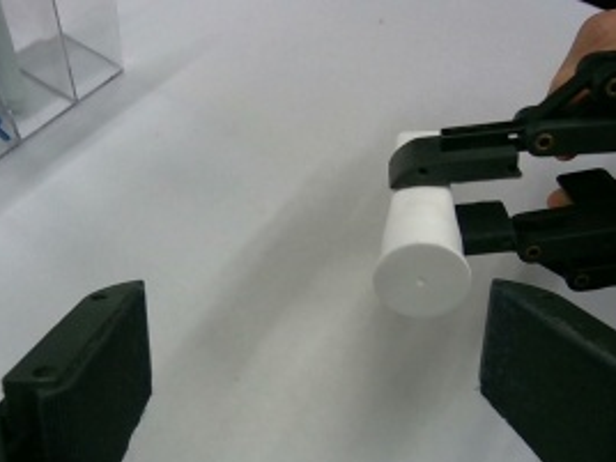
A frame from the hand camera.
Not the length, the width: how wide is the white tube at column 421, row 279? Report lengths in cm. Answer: My estimate is 2.0 cm.
